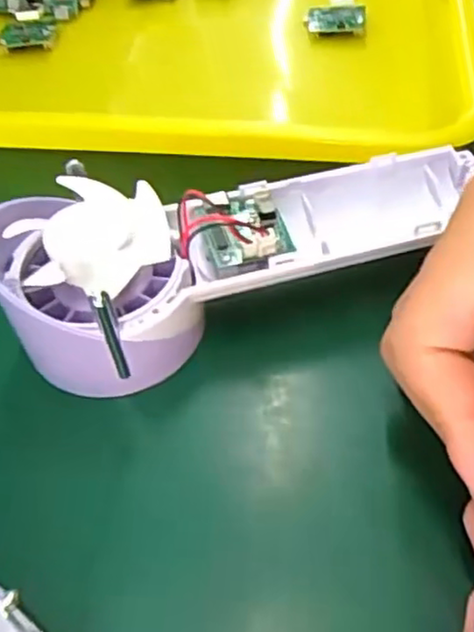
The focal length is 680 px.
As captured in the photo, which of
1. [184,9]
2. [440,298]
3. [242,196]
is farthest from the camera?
[184,9]

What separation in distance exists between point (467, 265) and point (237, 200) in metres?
0.105

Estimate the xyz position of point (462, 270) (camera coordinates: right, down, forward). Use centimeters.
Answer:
(5.3, -1.1, 15.9)

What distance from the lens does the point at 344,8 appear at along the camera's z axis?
0.356 m

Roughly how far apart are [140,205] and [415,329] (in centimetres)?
9.9

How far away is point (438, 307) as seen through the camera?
162 mm

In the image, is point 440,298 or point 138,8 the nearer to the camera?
point 440,298

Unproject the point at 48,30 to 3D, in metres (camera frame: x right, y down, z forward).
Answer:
(-0.100, -0.153, 0.363)

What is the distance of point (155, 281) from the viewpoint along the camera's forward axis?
22.5 centimetres

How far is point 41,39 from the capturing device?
36.0cm

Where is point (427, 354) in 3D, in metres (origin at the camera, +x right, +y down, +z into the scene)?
(0.046, 0.009, 0.165)

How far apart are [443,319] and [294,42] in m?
0.236

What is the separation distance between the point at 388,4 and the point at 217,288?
258 millimetres

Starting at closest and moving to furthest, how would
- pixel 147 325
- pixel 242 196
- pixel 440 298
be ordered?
pixel 440 298
pixel 147 325
pixel 242 196

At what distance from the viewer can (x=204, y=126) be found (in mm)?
278

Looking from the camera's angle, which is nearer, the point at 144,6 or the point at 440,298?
the point at 440,298

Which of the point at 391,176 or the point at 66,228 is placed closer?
the point at 66,228

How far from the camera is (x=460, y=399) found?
163mm

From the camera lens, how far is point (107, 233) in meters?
0.214

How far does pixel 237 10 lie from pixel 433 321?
0.968ft

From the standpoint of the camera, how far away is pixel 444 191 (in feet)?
0.835

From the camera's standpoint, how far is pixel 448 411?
0.164 m
